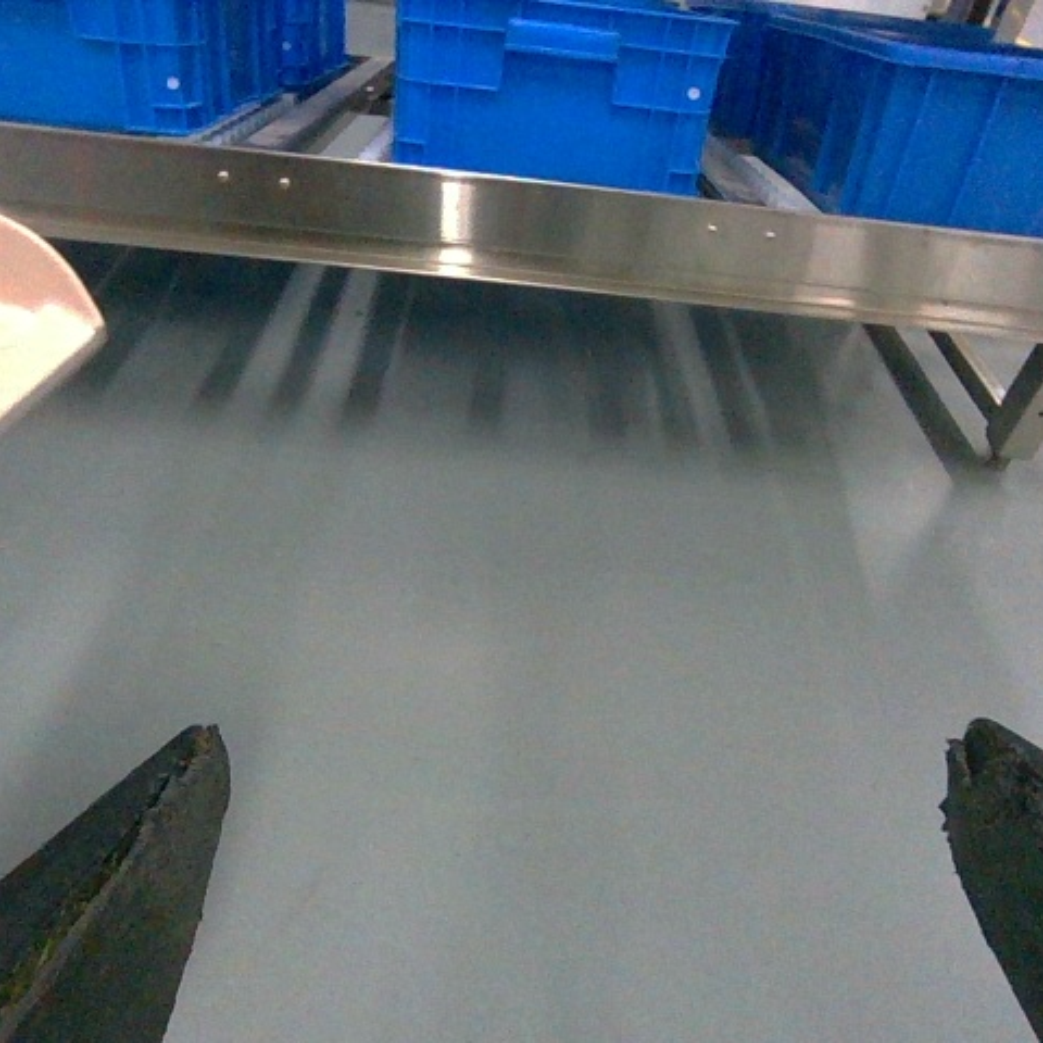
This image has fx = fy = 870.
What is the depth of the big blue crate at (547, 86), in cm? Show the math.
Real span ≈ 30.1 cm
Endpoints: (396, 72), (709, 102)
Span in pixels = sqrt((709 - 396)^2 + (102 - 72)^2) = 314 px
Distance = focal length * real span / span in pixels = 870 * 30.1 / 314 = 83.4 cm
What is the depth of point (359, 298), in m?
1.447
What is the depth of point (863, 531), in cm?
108.4
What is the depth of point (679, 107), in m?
0.849
